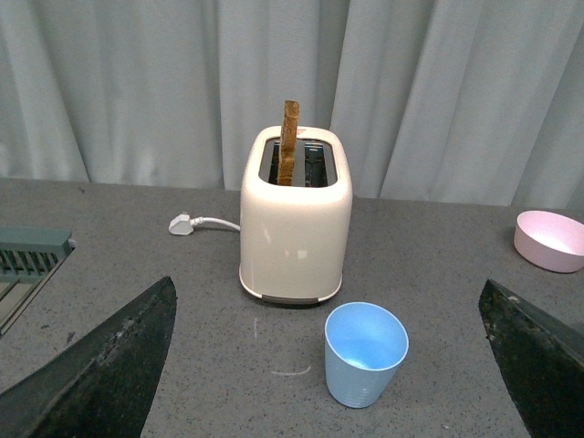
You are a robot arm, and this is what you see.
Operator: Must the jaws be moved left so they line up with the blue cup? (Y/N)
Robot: N
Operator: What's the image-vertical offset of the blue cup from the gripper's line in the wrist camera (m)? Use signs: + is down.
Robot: 0.234
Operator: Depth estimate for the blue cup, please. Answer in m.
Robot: 0.391
